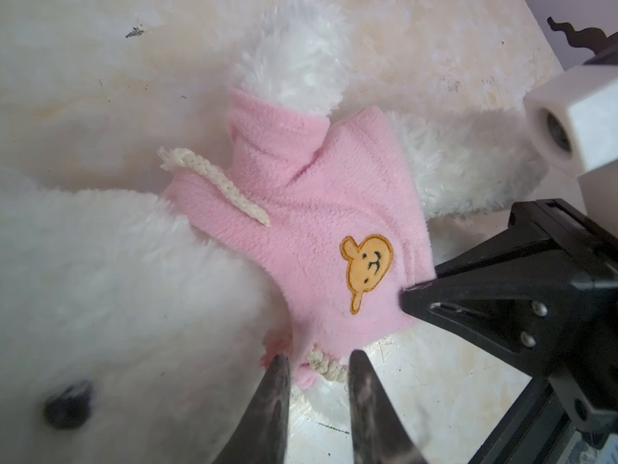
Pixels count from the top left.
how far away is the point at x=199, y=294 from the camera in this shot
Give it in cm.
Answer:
9.4 cm
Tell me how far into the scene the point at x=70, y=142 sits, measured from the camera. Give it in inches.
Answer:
6.9 in
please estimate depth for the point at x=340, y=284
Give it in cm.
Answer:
12.4 cm
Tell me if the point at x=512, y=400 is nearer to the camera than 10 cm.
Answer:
no
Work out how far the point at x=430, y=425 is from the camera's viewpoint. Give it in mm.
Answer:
214 mm
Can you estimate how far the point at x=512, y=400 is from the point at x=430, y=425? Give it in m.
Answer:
0.098 m
